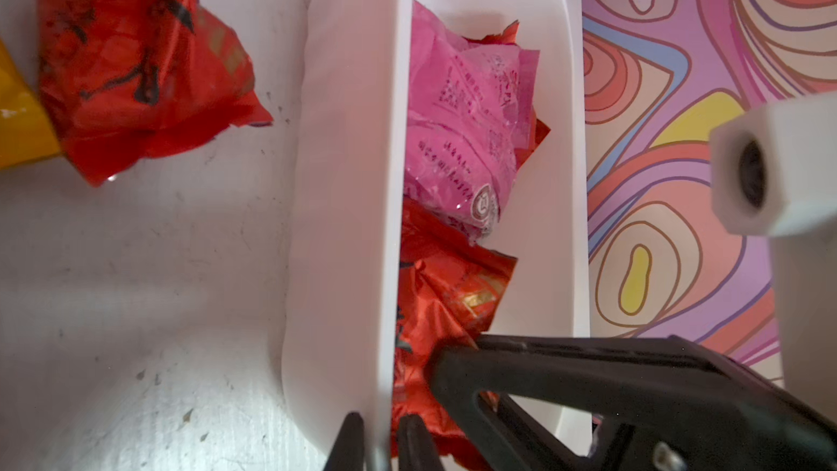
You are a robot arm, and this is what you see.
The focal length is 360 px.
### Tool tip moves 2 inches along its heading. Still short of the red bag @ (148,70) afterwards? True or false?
False

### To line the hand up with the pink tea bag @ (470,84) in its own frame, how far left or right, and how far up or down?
Move 4.1 centimetres right and 6.9 centimetres up.

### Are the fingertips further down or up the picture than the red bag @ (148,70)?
In the picture, the fingertips appear further down.

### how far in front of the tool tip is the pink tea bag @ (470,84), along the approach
Roughly 11.4 centimetres.

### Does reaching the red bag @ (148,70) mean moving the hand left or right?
It's left for the red bag @ (148,70).

